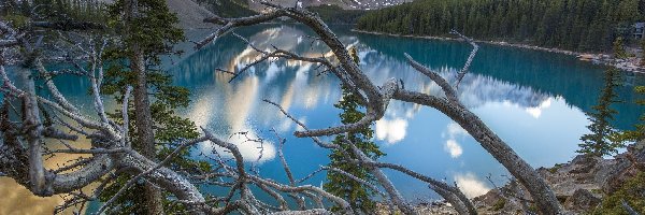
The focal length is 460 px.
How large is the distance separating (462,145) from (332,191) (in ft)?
57.5

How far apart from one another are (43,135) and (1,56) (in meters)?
0.84

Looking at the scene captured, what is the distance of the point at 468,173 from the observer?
2683cm

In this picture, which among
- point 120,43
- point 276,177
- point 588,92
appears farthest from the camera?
point 588,92

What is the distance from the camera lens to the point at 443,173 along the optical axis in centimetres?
2698

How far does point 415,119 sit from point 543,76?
1433 inches

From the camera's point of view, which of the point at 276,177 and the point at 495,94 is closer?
the point at 276,177

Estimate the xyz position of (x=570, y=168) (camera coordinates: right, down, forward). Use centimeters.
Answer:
(1244, 305, 2286)

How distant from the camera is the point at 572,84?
195ft

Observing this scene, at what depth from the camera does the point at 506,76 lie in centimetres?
6650

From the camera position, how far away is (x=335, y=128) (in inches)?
106

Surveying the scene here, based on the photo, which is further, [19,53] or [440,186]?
[440,186]

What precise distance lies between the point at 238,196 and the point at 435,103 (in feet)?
49.4

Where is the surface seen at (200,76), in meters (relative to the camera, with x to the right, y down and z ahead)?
(-14.76, -3.71, 55.06)

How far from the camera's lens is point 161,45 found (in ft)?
36.3

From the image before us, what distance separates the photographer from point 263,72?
59969 millimetres

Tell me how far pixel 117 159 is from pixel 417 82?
198 feet

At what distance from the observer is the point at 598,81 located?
59.7m

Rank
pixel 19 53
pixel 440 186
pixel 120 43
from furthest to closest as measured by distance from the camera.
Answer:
pixel 120 43 > pixel 440 186 > pixel 19 53

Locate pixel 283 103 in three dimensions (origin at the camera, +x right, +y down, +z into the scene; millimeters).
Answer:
(-3679, -353, 42688)

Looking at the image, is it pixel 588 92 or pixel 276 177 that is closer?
pixel 276 177

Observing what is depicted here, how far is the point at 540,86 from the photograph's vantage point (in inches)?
2340

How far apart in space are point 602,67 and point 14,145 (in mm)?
84072
